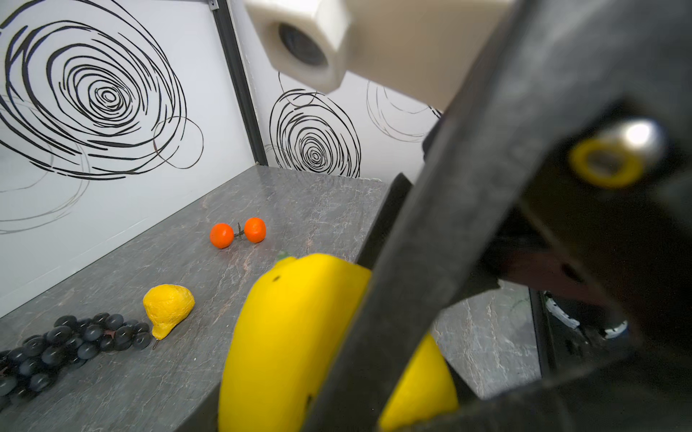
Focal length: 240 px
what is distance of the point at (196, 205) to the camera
I'd estimate 0.598 metres.
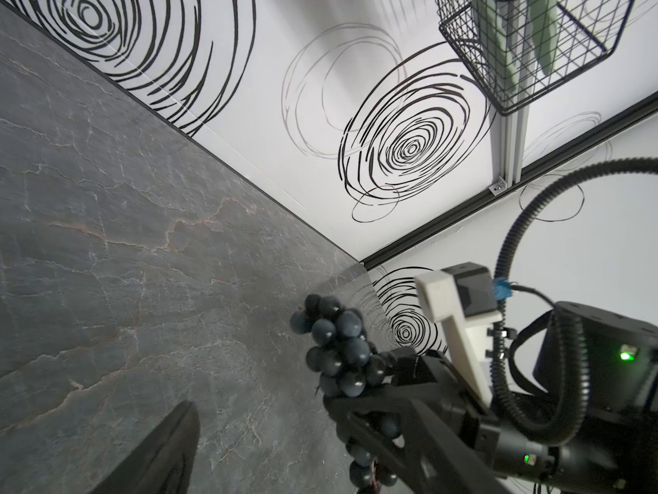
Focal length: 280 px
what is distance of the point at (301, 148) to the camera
I'd estimate 0.476 metres.
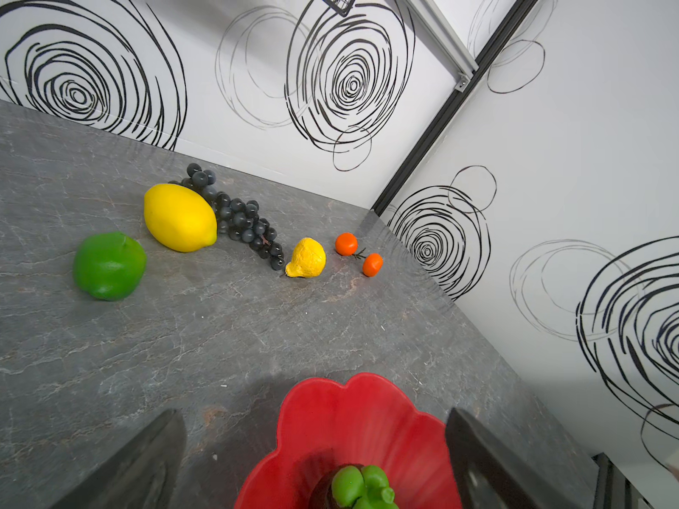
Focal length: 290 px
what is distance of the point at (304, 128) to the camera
I'd estimate 0.648 metres.
